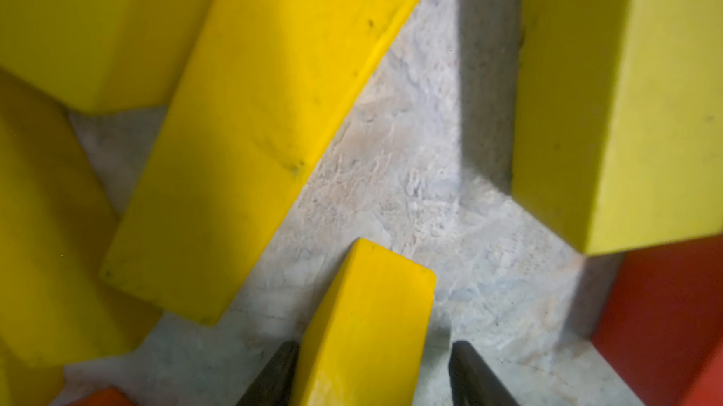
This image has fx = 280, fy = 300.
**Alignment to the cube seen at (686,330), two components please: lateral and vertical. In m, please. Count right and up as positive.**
[0.088, 0.020]

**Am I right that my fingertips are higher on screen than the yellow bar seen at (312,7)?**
no

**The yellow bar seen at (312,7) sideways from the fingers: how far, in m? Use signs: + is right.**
-0.012

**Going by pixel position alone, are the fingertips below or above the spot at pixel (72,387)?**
above

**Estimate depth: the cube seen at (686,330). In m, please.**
0.079

